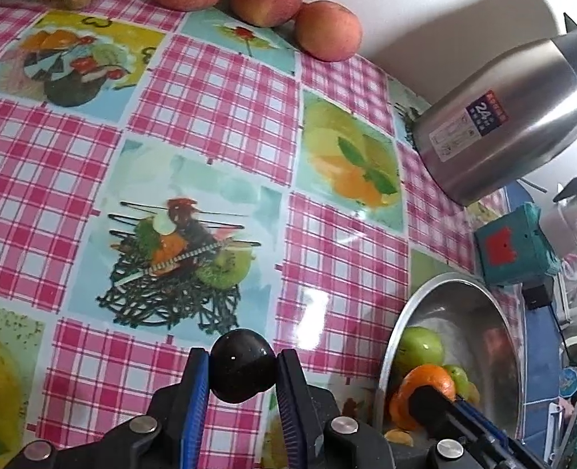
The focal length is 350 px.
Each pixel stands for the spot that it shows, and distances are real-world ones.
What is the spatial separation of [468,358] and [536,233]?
0.150 m

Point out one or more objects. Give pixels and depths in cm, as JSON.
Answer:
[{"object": "dark round fruit", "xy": [243, 373], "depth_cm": 11.3}, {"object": "pink-checked tablecloth", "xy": [4, 184], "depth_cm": 15.2}]

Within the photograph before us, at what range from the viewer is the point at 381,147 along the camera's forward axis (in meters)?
0.336

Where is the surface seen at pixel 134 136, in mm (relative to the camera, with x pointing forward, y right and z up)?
(206, -97, 66)

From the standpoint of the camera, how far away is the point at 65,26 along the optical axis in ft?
0.685

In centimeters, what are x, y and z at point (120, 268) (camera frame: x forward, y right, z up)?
(17.5, -9.1, -1.7)

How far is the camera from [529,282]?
0.423 metres

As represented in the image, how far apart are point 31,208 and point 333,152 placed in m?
0.231

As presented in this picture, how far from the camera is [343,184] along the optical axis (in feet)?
0.933

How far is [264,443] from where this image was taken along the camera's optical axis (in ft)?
0.586

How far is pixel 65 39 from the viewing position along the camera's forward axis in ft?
0.668

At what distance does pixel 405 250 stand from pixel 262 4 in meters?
0.269

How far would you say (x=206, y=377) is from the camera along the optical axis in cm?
10.5

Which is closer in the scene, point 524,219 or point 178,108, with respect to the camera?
point 178,108

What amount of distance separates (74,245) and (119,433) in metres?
0.133

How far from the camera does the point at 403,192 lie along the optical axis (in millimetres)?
326

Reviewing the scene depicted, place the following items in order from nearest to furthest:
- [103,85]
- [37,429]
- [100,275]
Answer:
1. [37,429]
2. [100,275]
3. [103,85]

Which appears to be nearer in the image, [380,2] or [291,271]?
[291,271]
